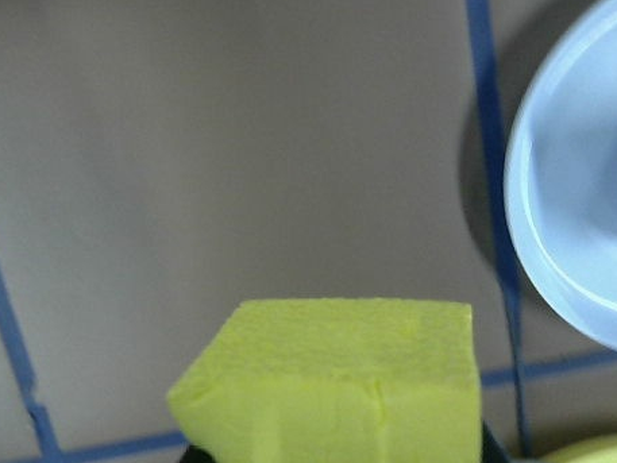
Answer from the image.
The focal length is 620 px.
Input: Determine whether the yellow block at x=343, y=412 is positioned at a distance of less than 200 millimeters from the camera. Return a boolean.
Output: True
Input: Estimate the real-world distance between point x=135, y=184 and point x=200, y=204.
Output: ~31 millimeters
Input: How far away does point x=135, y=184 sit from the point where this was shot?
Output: ~286 millimeters
